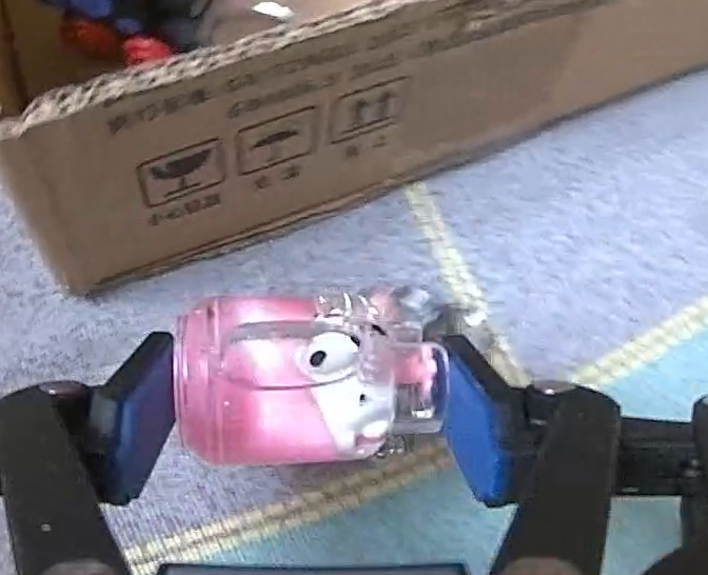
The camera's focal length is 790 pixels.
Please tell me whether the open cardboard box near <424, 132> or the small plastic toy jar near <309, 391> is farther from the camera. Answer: The open cardboard box.
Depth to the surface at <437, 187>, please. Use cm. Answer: 23.5 centimeters.
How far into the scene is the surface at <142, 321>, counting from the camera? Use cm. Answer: 20.5 centimeters.
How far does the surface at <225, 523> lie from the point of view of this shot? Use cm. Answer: 18.7 centimeters.
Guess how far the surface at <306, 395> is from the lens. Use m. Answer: 0.136 meters.
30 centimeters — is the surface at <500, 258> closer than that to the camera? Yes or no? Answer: Yes.
